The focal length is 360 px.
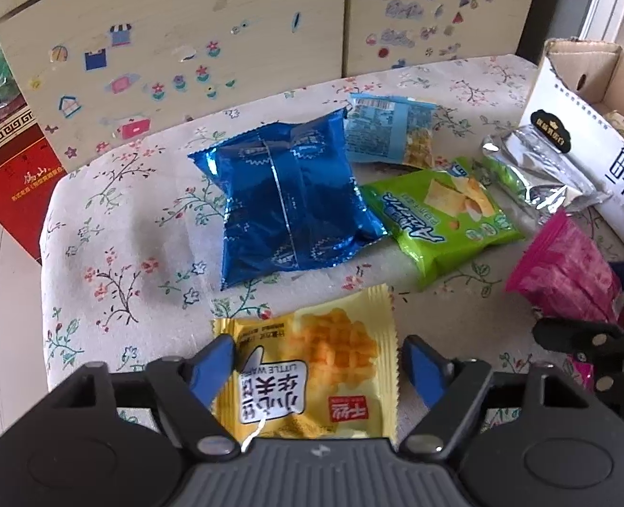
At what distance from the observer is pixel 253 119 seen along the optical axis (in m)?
0.263

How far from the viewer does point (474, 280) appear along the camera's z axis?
17.3 cm

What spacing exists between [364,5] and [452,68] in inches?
5.01

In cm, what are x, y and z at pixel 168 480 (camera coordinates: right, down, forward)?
(-2.5, 3.9, 4.8)

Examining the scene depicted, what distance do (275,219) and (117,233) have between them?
0.376ft

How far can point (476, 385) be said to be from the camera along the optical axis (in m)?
0.078

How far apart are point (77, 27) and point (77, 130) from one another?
0.084 metres

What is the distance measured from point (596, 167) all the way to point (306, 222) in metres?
0.206

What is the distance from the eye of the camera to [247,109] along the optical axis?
271 mm

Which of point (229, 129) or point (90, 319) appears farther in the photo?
point (229, 129)

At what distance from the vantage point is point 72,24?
0.156 metres

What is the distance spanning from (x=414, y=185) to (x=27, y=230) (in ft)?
1.790

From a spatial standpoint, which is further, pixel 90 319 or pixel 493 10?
pixel 493 10

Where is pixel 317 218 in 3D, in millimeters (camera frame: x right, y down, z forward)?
(3, -16, 159)

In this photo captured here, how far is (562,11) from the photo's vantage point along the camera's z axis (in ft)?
0.986

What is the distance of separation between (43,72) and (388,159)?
9.79 inches

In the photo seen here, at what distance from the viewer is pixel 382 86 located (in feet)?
0.942

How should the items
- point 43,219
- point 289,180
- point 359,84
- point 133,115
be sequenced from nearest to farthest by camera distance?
point 289,180, point 133,115, point 359,84, point 43,219

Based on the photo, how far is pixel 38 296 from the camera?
0.473m

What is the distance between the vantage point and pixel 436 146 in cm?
23.4

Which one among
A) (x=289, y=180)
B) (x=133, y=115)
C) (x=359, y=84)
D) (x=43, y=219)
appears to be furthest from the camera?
(x=43, y=219)

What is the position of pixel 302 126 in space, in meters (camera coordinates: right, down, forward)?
(-0.005, -0.062, 0.168)

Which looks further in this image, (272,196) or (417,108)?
(417,108)
